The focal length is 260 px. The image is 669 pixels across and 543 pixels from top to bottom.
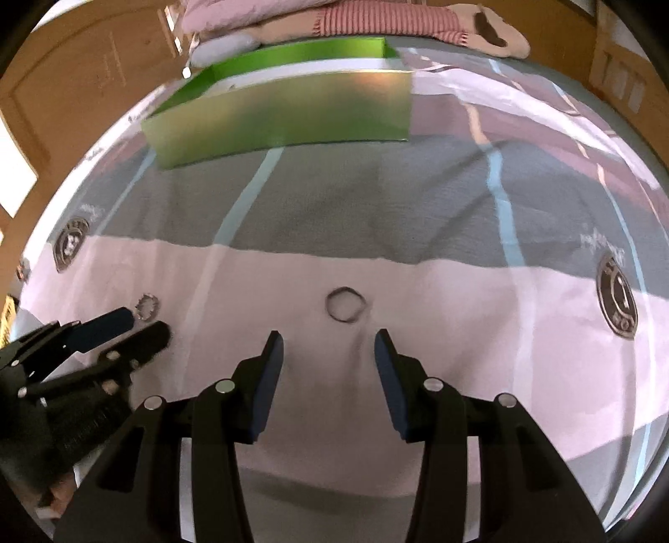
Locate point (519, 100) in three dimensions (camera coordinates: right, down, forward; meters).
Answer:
(0.306, -0.279, 0.261)

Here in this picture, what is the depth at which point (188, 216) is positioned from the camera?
7.64 inches

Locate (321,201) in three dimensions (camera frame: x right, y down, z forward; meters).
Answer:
(-0.007, -0.051, 0.182)

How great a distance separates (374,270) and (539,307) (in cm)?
11.2

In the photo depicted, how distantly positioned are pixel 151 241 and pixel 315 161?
162mm

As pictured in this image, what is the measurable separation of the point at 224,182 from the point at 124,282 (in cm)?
12.7

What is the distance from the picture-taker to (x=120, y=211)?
22.2cm

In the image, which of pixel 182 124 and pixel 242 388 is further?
pixel 182 124

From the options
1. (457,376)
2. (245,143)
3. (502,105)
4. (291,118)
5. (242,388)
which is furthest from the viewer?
(502,105)

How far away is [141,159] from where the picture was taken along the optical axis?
0.268m

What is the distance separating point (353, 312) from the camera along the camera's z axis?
0.138 meters

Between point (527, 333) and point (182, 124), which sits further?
point (182, 124)

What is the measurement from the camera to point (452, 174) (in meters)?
0.184

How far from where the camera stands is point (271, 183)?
0.654ft

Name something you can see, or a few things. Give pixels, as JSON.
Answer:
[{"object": "plain dark ring", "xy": [345, 303]}]

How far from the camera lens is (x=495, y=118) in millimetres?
231

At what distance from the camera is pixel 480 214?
6.34 inches

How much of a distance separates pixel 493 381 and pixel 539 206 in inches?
6.07
